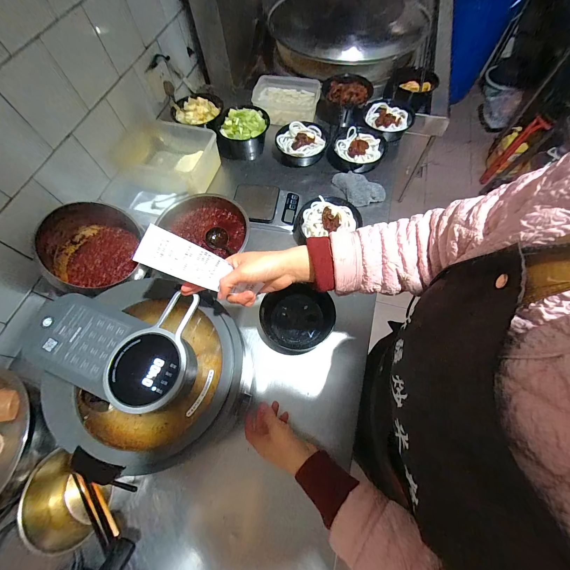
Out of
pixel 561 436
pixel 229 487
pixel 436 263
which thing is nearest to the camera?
pixel 561 436

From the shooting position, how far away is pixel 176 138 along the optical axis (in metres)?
0.863

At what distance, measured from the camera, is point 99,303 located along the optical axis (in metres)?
0.441

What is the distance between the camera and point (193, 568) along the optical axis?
1.523ft

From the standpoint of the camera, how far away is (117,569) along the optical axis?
1.211 feet

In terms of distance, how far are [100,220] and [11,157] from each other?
0.193 m

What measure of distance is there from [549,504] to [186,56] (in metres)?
1.410

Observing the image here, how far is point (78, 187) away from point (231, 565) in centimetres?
91.4

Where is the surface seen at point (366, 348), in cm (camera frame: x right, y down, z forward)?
(24.1, 18.8, 77.8)

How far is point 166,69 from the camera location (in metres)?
0.889

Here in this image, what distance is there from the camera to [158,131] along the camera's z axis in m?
0.867

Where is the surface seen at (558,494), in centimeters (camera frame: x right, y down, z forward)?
(14.5, 11.1, 13.9)

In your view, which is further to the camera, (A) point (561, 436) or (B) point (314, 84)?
(B) point (314, 84)

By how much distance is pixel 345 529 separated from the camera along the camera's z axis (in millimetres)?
322

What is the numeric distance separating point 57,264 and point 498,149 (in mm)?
2710

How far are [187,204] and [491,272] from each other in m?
0.707

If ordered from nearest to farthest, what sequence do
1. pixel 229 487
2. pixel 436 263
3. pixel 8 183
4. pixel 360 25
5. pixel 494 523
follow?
pixel 494 523 < pixel 436 263 < pixel 229 487 < pixel 8 183 < pixel 360 25

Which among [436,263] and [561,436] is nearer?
[561,436]

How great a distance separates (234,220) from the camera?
0.723m

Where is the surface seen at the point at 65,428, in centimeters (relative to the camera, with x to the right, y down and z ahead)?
(-34.3, 22.5, 41.1)

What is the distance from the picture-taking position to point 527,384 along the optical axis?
5.96 inches

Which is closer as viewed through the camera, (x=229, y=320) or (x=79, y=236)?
(x=229, y=320)

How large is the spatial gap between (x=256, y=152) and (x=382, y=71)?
651mm
